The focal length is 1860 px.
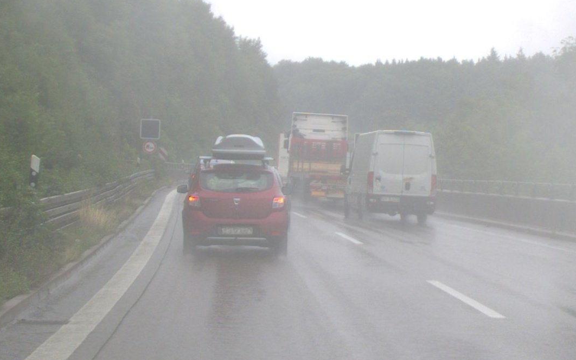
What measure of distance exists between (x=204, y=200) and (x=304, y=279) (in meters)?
5.23

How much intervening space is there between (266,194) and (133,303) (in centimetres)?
954

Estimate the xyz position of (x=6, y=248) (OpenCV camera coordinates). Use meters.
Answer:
(-3.12, 0.75, 20.66)

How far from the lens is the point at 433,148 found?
167ft

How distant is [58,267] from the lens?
67.7ft

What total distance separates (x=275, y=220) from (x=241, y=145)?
51.5 inches

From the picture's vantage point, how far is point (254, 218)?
29004mm

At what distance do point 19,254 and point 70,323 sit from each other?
3498mm

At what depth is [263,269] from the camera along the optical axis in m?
29.1

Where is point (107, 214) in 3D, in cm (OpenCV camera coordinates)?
(-336, 64, 3453)

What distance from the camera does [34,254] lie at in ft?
68.0

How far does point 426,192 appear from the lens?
50.8 meters

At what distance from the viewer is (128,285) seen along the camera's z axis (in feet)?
73.7

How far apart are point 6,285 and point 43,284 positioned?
1552 millimetres

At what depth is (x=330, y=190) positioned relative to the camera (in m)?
69.1

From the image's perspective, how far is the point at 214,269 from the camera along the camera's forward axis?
2896 centimetres

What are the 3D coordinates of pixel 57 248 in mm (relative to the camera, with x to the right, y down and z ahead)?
(-2812, 830, 22697)
